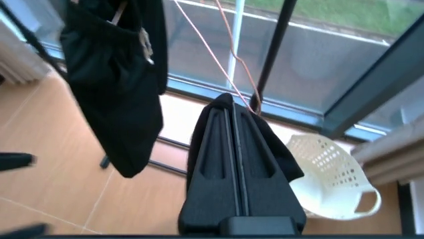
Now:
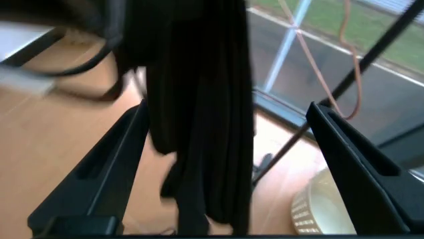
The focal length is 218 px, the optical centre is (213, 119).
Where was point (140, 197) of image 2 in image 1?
[125, 221]
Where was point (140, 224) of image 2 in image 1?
out of view
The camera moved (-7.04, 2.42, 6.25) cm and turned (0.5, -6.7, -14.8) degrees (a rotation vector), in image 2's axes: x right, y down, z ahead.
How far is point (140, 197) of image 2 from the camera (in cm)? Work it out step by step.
Same point in image 1: (125, 221)
Lens distortion: small
Corrected for the turn = (125, 221) rotated by (-0.5, 6.7, 14.8) degrees = (131, 197)
Parallax in x = 131 - 140 = -9 px, too small to triangulate
Depth by eye ~ 106.1 cm
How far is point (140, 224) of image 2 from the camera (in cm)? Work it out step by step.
Same point in image 1: out of view, so can't triangulate
Depth by eye ~ 101.6 cm
